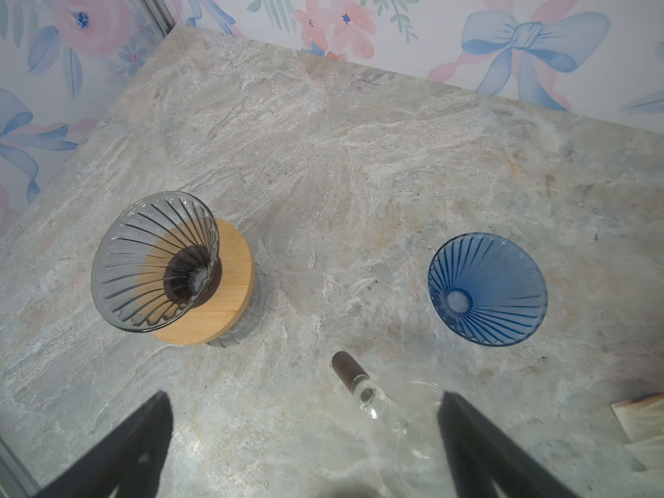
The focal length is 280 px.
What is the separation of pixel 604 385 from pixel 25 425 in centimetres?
67.0

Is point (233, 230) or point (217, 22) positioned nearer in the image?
point (233, 230)

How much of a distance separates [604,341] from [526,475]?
343 millimetres

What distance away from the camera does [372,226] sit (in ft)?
1.234

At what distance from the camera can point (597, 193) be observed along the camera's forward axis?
0.365 meters

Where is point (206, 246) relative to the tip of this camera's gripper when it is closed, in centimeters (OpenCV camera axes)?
(-11.1, -5.3, 16.3)

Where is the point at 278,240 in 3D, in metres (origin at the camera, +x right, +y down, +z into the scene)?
(-0.077, -0.012, 0.382)

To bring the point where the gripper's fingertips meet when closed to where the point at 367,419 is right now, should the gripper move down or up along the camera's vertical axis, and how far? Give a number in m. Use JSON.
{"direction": "down", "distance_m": 0.120}

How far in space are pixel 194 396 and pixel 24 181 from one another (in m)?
0.540

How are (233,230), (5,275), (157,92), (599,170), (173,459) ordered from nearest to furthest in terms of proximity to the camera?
(233,230) < (173,459) < (599,170) < (5,275) < (157,92)

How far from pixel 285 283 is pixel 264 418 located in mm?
148

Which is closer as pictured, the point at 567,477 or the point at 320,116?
the point at 567,477

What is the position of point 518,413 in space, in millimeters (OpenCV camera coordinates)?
(183, 153, 296)

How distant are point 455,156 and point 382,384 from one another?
0.969 ft

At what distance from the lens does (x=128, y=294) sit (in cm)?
22.0

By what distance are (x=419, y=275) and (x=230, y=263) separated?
0.222 m

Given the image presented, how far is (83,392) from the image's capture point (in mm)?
335

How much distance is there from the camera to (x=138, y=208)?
228mm

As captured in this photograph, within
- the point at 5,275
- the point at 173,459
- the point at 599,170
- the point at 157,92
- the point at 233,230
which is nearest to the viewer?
the point at 233,230

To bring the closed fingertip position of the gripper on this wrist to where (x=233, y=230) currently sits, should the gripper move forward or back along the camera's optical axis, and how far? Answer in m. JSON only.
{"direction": "forward", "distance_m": 0.179}

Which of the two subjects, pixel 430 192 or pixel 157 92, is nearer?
pixel 430 192

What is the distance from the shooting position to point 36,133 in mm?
475

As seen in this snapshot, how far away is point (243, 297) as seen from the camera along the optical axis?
0.248 meters

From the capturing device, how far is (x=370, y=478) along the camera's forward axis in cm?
28.6

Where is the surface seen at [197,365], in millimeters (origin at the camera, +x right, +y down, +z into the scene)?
(-169, 136, 335)

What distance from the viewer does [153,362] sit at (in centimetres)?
34.1

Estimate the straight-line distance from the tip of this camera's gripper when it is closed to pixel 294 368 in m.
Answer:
0.248
